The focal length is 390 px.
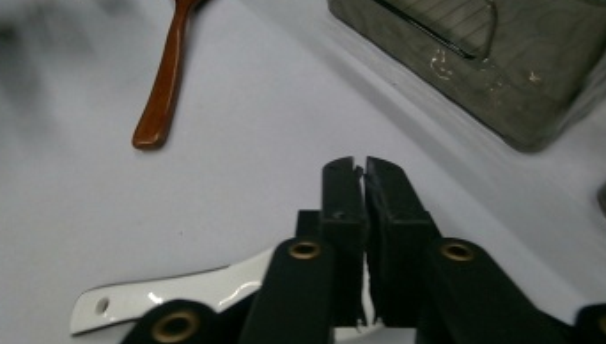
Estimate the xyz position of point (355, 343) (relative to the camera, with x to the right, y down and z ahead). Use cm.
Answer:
(1.8, 5.9, 13.4)

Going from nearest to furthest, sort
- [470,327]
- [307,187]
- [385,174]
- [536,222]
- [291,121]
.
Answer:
[470,327], [385,174], [536,222], [307,187], [291,121]

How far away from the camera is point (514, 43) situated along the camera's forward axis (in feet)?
0.417

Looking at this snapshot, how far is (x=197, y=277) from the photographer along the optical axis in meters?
0.144

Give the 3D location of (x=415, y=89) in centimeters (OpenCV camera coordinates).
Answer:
(5.6, -4.1, 18.8)

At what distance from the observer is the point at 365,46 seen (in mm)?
209

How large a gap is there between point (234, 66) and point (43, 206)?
0.121m

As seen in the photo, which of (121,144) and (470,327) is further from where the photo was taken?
(121,144)

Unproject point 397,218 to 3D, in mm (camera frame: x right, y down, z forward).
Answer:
(19, 9, 77)

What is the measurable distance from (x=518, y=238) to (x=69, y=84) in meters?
0.258

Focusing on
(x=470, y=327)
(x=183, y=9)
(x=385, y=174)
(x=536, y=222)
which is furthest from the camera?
(x=183, y=9)

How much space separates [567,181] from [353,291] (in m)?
0.121

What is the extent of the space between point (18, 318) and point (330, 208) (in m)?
0.158

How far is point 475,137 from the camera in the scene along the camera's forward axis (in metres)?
0.168

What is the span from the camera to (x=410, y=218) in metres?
0.077

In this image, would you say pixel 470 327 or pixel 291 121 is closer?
pixel 470 327

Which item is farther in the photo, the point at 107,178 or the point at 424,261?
the point at 107,178

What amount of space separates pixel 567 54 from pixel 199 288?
14.5cm

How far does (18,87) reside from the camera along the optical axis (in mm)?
247

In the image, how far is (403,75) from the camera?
0.194 meters

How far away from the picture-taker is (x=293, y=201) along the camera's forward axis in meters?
0.169

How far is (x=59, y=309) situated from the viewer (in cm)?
16.4

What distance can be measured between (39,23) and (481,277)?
33.5 centimetres
